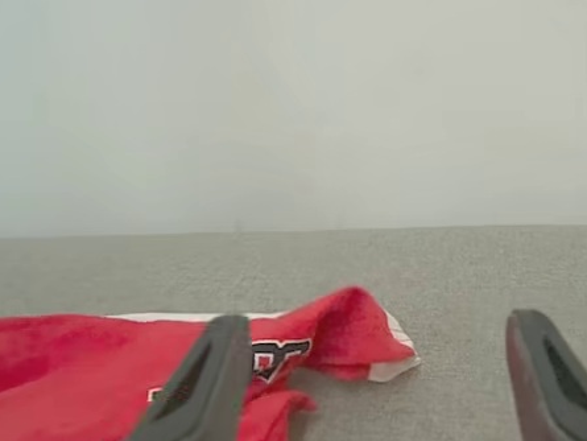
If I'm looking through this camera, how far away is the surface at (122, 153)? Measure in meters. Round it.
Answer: 0.66 m
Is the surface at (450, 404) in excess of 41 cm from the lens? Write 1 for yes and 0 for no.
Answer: 0
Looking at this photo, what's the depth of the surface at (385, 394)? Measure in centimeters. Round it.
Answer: 26 cm
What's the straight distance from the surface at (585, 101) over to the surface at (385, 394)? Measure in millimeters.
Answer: 369 mm
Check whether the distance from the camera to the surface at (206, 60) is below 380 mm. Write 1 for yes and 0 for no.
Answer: 0
